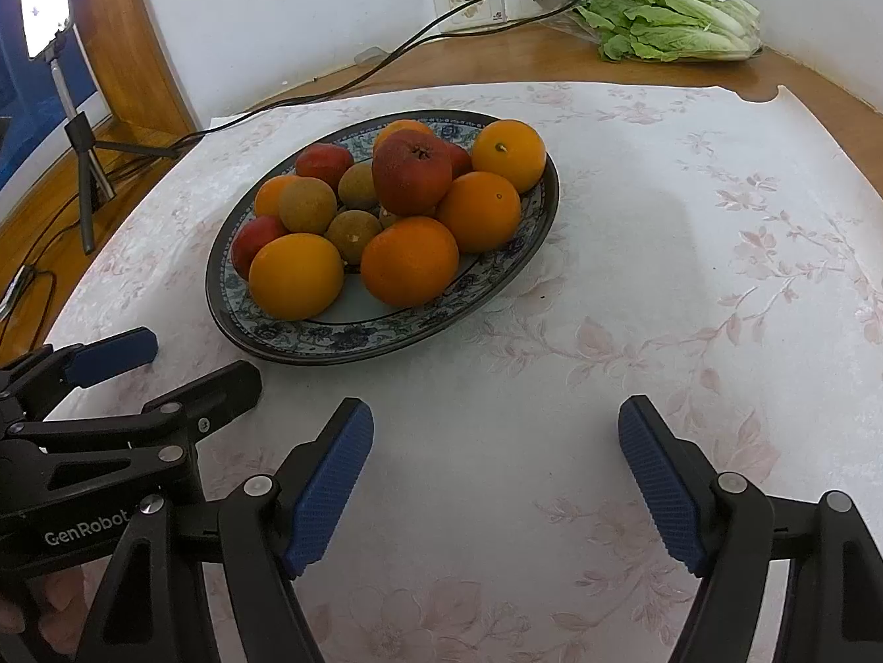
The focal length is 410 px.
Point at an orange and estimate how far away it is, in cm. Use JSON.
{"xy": [410, 261], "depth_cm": 13.3}
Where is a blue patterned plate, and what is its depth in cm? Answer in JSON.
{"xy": [359, 327], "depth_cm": 14.7}
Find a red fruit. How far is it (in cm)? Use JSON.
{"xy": [410, 163], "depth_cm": 13.5}
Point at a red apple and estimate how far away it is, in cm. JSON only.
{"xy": [326, 163], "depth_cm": 18.9}
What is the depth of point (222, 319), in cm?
14.3
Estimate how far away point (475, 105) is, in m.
0.28
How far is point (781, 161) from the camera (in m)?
0.20
